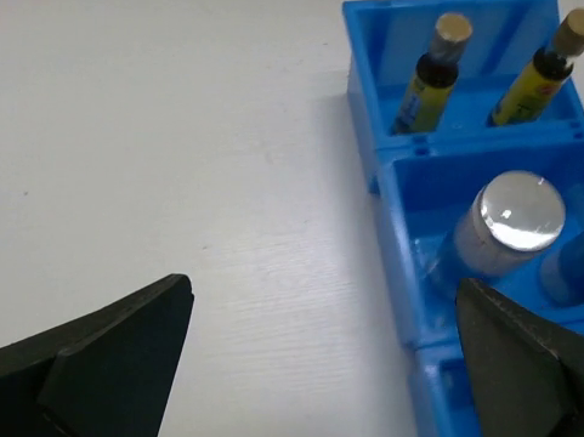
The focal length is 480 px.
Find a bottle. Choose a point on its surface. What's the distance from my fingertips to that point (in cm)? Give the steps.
Where the fingertips would meet: at (320, 287), depth ≈ 14.9 cm
Bottle: at (537, 84), depth ≈ 42.6 cm
Ahead = object depth - fingertip depth = 42.6 - 14.9 = 27.7 cm
Right of the fingertips ≈ 18.5 cm
Down from the fingertips ≈ -15.2 cm
Total distance = √(ahead² + right² + down²) = √(27.7² + 18.5² + (-15.2)²) = 36.6 cm
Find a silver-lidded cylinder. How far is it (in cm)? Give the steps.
Location: (515, 217)
Edges: (472, 204), (515, 268)
Span in the image = √((515 - 472)² + (268 - 204)²) = 77 px
Physical span ≈ 5.5 cm
Distance from the camera = focal length · physical span / span in the image = 480 · 5.5 / 77 = 34.3 cm
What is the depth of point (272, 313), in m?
0.430
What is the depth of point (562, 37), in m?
0.383
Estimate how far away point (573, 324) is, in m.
0.334
